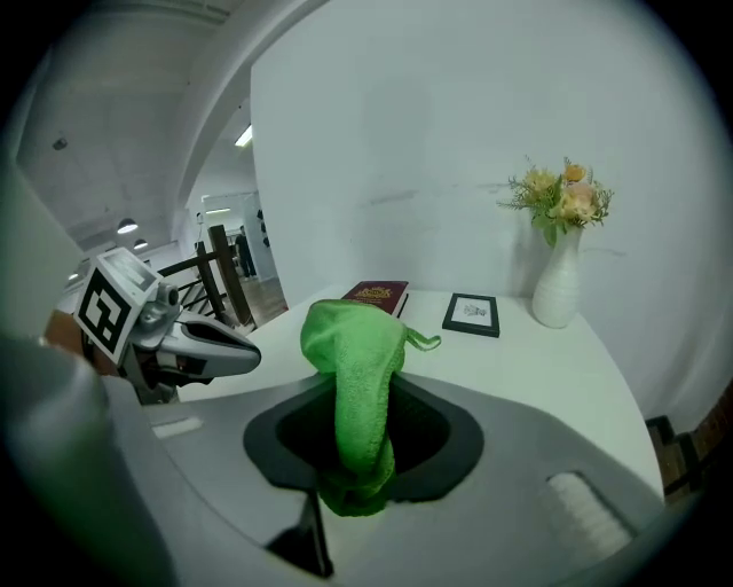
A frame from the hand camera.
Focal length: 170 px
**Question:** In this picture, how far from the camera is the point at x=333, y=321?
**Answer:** around 123 millimetres

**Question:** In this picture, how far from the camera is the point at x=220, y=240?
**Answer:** around 1426 millimetres

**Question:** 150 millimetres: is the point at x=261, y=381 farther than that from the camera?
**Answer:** yep

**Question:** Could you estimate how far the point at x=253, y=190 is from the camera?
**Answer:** around 3132 millimetres

